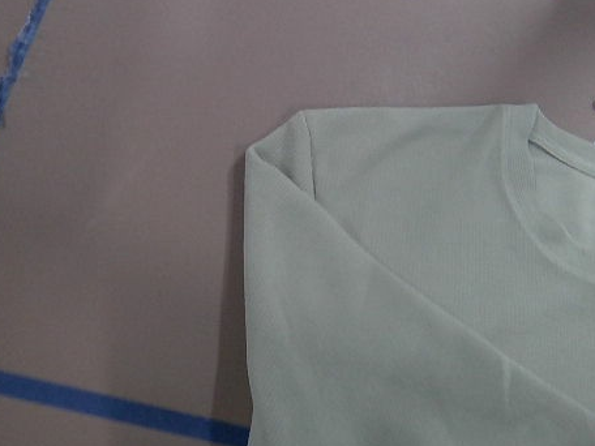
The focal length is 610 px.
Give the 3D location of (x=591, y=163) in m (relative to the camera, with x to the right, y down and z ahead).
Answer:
(0.198, -0.040, 0.415)

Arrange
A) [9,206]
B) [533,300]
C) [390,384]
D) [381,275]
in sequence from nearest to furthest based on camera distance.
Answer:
1. [9,206]
2. [390,384]
3. [381,275]
4. [533,300]

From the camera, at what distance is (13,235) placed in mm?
289

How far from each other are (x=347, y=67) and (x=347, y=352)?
0.583ft

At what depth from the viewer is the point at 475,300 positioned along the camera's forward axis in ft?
1.155

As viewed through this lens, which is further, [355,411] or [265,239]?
[265,239]

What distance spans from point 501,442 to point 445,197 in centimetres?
14.0

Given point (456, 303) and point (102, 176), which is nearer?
point (102, 176)

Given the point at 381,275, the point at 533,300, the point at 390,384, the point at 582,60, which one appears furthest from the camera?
the point at 582,60

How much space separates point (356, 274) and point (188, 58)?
0.158 metres

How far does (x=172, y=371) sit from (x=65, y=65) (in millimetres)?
174

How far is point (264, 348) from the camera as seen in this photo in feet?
1.015

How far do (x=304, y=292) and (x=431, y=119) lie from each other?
5.64 inches

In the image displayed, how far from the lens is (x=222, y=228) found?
1.060ft

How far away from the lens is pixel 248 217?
1.081 feet

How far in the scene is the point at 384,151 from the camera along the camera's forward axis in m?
0.367

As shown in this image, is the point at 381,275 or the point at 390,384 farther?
the point at 381,275

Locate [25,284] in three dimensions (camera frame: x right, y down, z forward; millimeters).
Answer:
(-129, 29, 284)

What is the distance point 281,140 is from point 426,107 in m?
0.101

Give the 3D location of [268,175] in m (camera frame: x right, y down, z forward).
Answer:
(-0.017, -0.027, 0.341)

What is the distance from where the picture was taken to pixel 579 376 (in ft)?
1.170

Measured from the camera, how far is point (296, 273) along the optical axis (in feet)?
1.075

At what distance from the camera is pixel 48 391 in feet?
0.896
